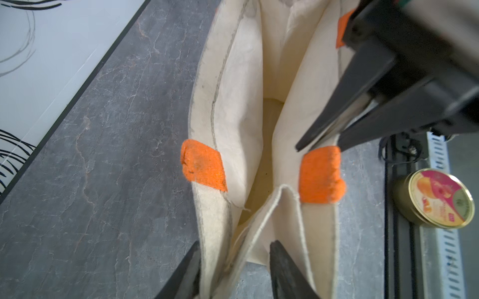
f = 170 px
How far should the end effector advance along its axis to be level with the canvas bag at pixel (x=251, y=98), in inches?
Around 6.6 in forward.
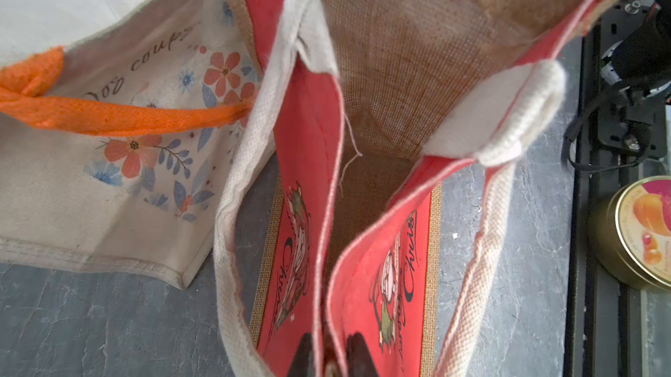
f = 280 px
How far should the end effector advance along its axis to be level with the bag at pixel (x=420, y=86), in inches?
Around 5.1 in forward.
